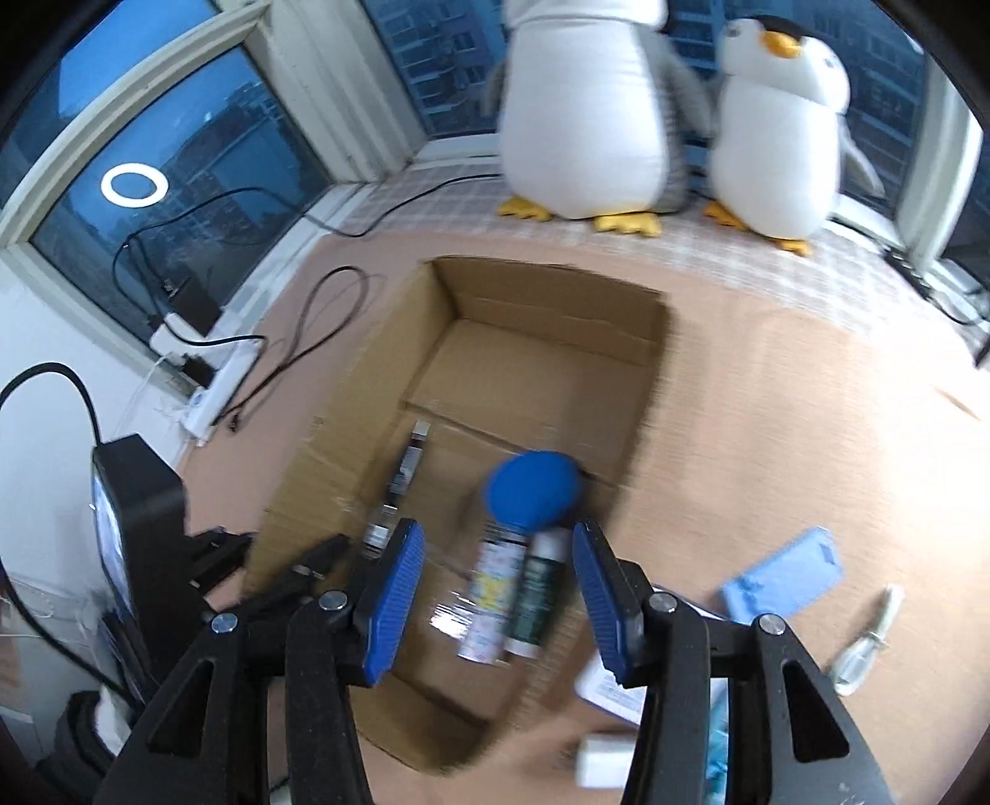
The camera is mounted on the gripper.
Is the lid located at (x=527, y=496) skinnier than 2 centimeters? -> Nope.
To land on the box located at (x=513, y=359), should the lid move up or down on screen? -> up
